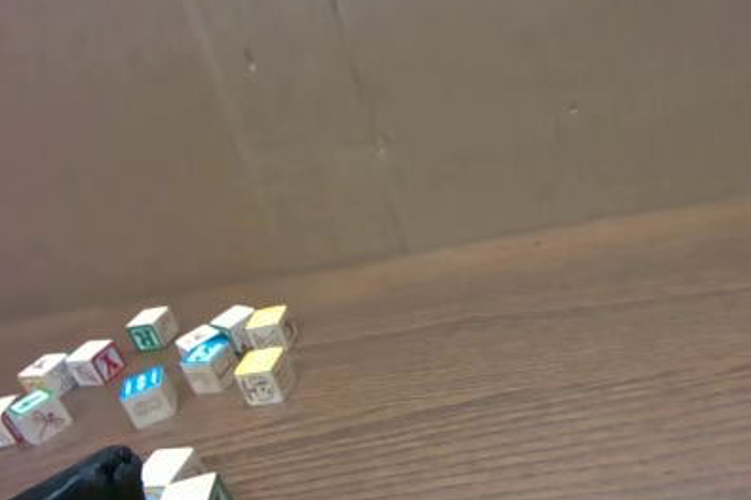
If the photo were rotated 90 degrees counterclockwise, would the yellow-faced cube at pixel x=267, y=371 appear below or above the teal-marked cube at pixel x=149, y=392?
Options: below | above
above
Approaching the yellow-faced cube at pixel x=267, y=371 to sweep it apart from the teal-marked cube at pixel x=149, y=392: come at it from the right or left, in camera terms?
Options: left | right
left
